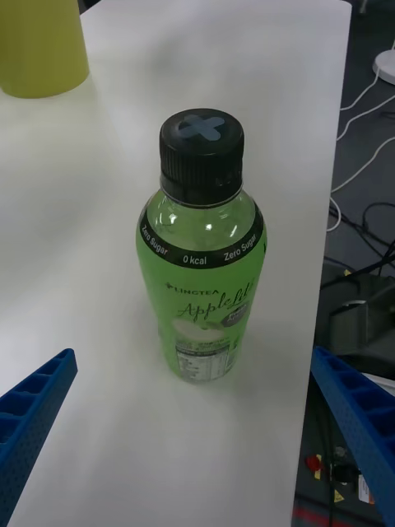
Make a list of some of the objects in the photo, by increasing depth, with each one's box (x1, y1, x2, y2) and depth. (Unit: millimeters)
- green plastic bottle: [136, 109, 267, 382], 129 mm
- yellow-green cup: [0, 0, 89, 98], 489 mm
- black cable: [312, 379, 335, 527], 700 mm
- black cable: [320, 254, 395, 291], 952 mm
- black cable: [323, 255, 356, 272], 1256 mm
- black cable: [362, 202, 395, 230], 1385 mm

